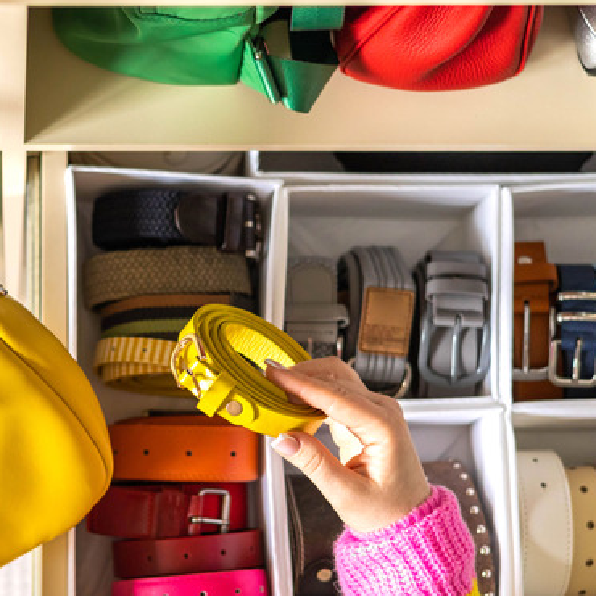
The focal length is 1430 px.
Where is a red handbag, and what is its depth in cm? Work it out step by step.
Pixel: (437, 45)
Edges: (337, 49), (537, 36)
Size in pixels = √((537 - 337)² + (49 - 36)²) = 200 px
True size ≈ 16.3 cm
Distance from the camera = focal length × true size / size in pixels = 1430 × 16.3 / 200 = 116.5 cm
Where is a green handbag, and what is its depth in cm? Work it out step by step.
Pixel: (211, 45)
Edges: (53, 29), (334, 55)
Size in pixels = √((334 - 53)² + (55 - 29)²) = 282 px
True size ≈ 22.9 cm
Distance from the camera = focal length × true size / size in pixels = 1430 × 22.9 / 282 = 116.1 cm
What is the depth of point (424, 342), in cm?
133.3
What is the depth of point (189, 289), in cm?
128.4
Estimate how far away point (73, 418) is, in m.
1.126
